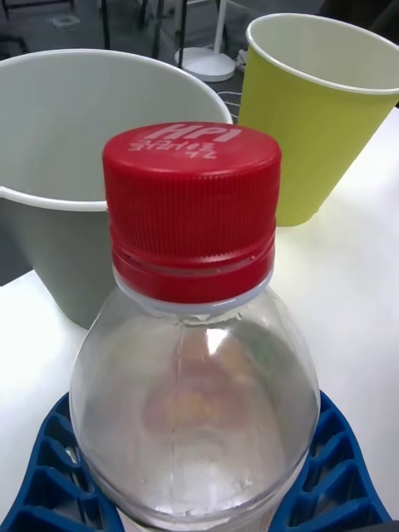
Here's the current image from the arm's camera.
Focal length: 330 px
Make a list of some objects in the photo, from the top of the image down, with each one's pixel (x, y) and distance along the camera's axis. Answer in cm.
- white round stand base: [207, 66]; 245.8 cm
- yellow-green paper cup: [319, 86]; 33.0 cm
- gray paper cup: [59, 110]; 31.9 cm

